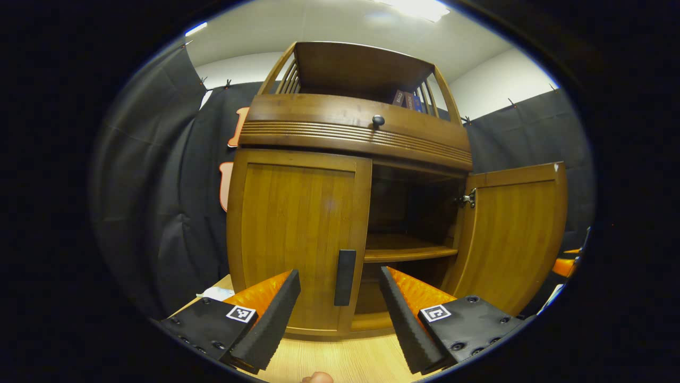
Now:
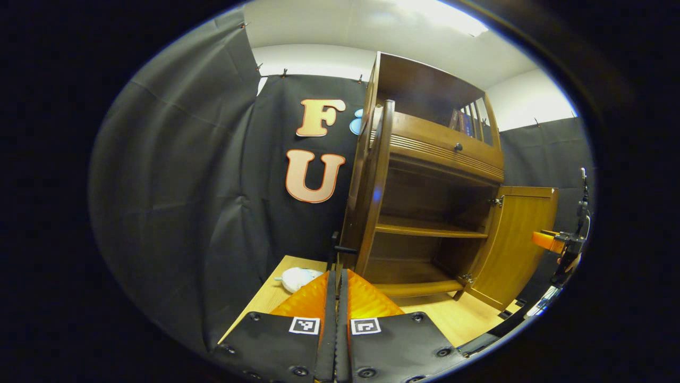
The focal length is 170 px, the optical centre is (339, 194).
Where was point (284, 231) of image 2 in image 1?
[226, 249]
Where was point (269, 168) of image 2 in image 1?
[205, 184]
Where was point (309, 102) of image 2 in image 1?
[244, 110]
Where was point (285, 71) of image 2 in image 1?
[228, 82]
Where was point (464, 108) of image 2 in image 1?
[415, 91]
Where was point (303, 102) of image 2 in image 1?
[238, 111]
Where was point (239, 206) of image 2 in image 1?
[180, 223]
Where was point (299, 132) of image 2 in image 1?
[230, 143]
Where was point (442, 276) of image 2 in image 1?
hidden
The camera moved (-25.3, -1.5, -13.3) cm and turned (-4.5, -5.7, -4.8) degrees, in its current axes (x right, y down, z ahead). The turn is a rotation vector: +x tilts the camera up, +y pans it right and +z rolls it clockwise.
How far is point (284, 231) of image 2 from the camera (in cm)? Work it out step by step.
Same point in image 1: (226, 249)
Lens distortion: too large to triangulate
Depth by eye ≈ 98.9 cm
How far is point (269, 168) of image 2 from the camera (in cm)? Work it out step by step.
Same point in image 1: (205, 184)
Lens distortion: too large to triangulate
Depth by eye ≈ 94.7 cm
